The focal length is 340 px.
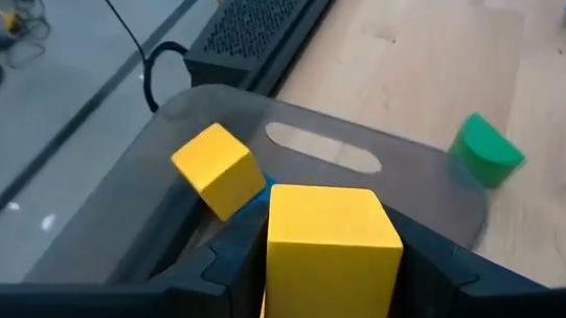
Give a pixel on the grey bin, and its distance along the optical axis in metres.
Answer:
[159, 192], 0.182 metres

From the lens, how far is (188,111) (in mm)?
160

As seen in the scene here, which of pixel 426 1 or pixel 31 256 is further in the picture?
pixel 31 256

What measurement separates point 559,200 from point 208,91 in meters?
0.208

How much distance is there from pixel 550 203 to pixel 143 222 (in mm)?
232

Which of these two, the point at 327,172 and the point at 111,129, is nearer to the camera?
the point at 327,172

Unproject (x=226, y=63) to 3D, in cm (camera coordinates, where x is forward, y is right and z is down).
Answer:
(68.4, -11.3, -19.2)

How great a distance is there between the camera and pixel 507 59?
25.7cm

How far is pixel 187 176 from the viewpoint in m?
0.155

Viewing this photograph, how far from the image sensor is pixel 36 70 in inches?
65.03

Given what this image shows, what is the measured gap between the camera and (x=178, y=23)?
68.24 inches

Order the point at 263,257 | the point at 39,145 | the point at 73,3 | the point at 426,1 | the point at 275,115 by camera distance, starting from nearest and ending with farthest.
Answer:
the point at 263,257 → the point at 275,115 → the point at 426,1 → the point at 39,145 → the point at 73,3

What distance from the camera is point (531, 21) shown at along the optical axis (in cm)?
27.7

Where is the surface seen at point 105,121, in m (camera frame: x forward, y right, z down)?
(1.412, -0.740, -0.154)

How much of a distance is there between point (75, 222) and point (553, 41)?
34.2cm

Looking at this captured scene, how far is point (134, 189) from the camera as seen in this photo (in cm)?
16.0

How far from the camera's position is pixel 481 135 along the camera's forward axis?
189 millimetres

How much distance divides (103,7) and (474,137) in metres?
2.195
